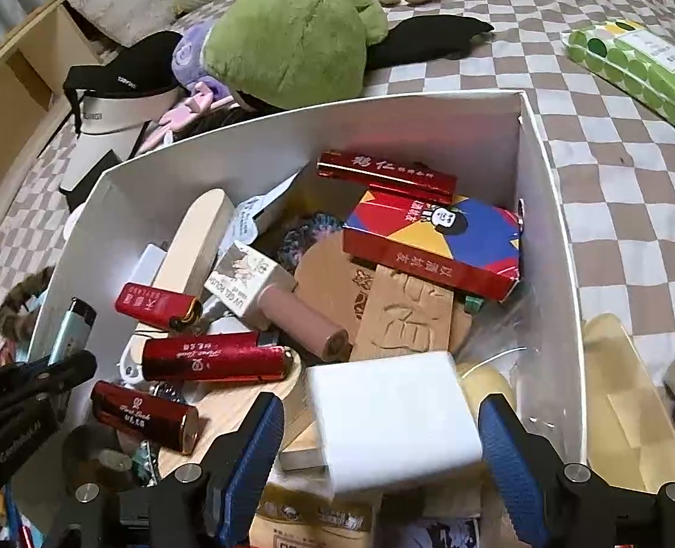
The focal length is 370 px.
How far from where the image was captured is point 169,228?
30.2 centimetres

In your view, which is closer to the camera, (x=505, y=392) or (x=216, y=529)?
(x=216, y=529)

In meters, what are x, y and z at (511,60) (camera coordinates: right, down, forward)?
(0.189, -0.251, 0.341)

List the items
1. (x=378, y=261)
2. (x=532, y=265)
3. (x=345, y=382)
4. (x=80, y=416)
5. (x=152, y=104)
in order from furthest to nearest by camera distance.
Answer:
(x=152, y=104) > (x=80, y=416) > (x=378, y=261) > (x=532, y=265) > (x=345, y=382)

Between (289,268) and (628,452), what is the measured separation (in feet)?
0.748

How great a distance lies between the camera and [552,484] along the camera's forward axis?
6.1cm

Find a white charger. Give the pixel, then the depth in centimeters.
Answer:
[395, 426], 10.3 centimeters

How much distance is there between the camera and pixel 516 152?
18.7cm

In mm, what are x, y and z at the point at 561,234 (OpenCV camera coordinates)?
(80, -16, 115)

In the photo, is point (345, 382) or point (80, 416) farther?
point (80, 416)

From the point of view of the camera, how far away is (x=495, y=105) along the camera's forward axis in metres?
0.167

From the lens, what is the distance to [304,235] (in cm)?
21.8

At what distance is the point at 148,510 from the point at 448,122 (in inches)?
8.16

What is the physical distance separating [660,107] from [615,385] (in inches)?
11.82

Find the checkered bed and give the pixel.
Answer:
[650, 204]

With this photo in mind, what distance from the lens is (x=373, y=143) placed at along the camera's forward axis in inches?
8.18

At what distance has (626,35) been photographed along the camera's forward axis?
0.248 metres

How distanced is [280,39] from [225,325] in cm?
25.6

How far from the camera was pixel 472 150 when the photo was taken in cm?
19.6
